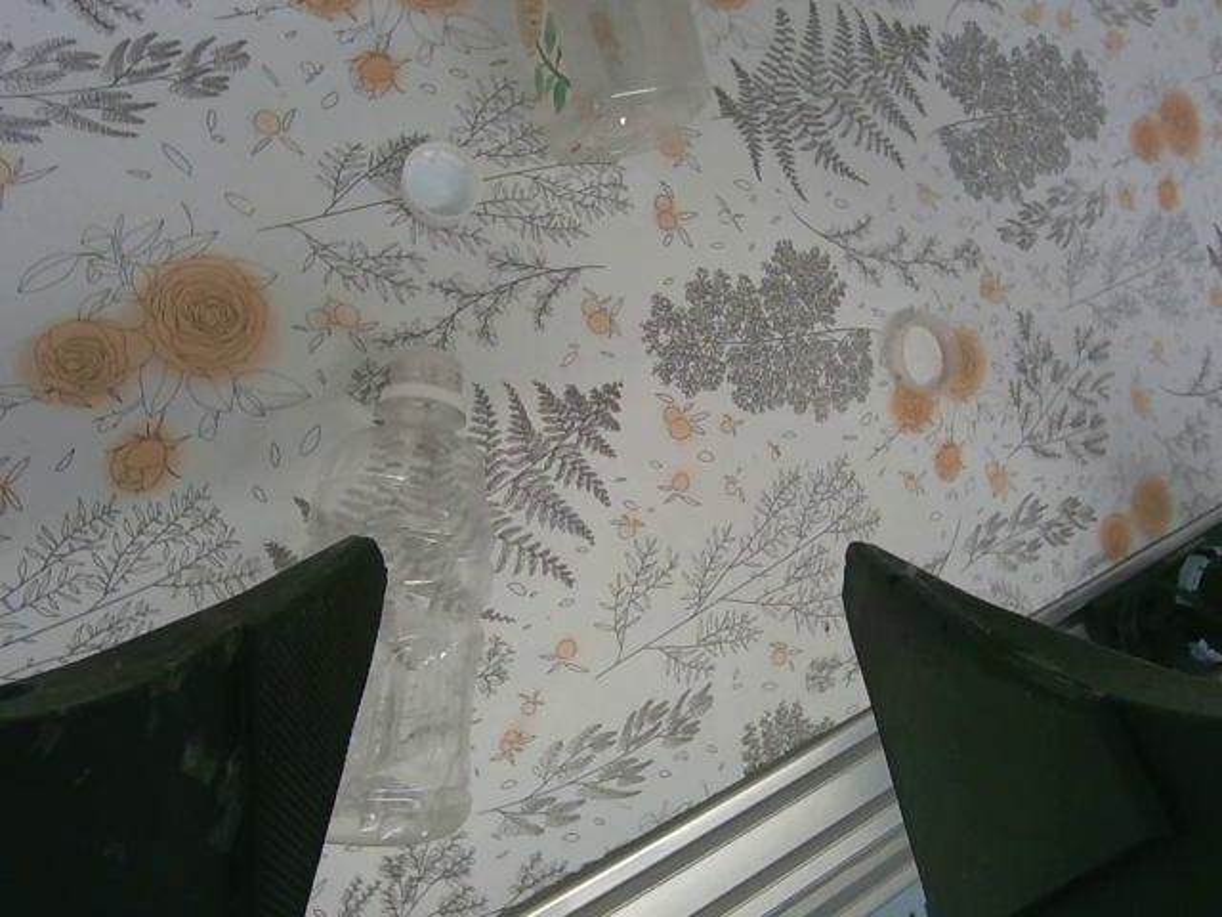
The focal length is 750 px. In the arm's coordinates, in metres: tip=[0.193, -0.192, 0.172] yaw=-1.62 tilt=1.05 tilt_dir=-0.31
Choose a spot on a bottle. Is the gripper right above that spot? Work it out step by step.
Bottle: pixel (401, 486)
Where the gripper would land: (447, 555)
Error right in the picture ≈ -0.019 m
Error up in the picture ≈ 0.026 m
Picture right, in the arm's axes = (cos(yaw), sin(yaw)) = (cos(-1.62), sin(-1.62)) = (-0.049, -0.999)
Picture up, in the arm's axes = (-sin(yaw), cos(yaw)) = (0.999, -0.049)
Move = error right × picture right + error up × picture up = -0.019 × (-0.049, -0.999) + 0.026 × (0.999, -0.049) = (0.027, 0.018) m
Goal = tip + move = (0.193, -0.192) + (0.027, 0.018) = (0.220, -0.174) m
Distance to move = √(0.027² + 0.018²) = 0.032 m
Lined up (within 0.02 m)? 0.032 ≥ 0.02, so no
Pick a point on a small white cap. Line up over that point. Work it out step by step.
Small white cap: pixel (440, 186)
Where the gripper would land: (447, 555)
Error right in the picture ≈ -0.009 m
Error up in the picture ≈ 0.147 m
Picture right, in the arm's axes = (cos(yaw), sin(yaw)) = (cos(-1.62), sin(-1.62)) = (-0.049, -0.999)
Picture up, in the arm's axes = (-sin(yaw), cos(yaw)) = (0.999, -0.049)
Move = error right × picture right + error up × picture up = -0.009 × (-0.049, -0.999) + 0.147 × (0.999, -0.049) = (0.147, 0.002) m
Goal = tip + move = (0.193, -0.192) + (0.147, 0.002) = (0.340, -0.190) m
Distance to move = √(0.147² + 0.002²) = 0.147 m
Already lined up (within 0.02 m)? 0.147 ≥ 0.02, so no
